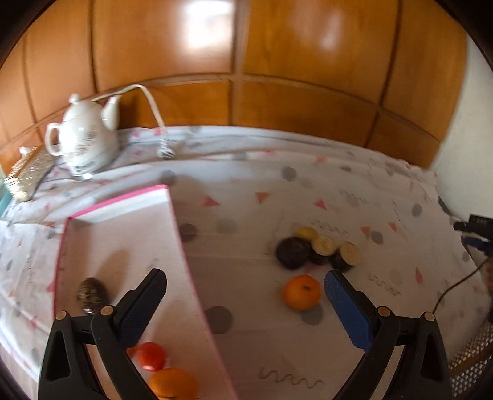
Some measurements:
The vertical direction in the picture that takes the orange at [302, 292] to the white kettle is up.
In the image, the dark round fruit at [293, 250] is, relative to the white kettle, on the right.
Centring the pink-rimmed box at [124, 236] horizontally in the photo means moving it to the right.
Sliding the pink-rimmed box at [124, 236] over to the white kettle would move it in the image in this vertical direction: up.
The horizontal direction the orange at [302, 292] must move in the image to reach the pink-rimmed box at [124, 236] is left.
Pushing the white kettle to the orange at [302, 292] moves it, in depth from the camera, closer
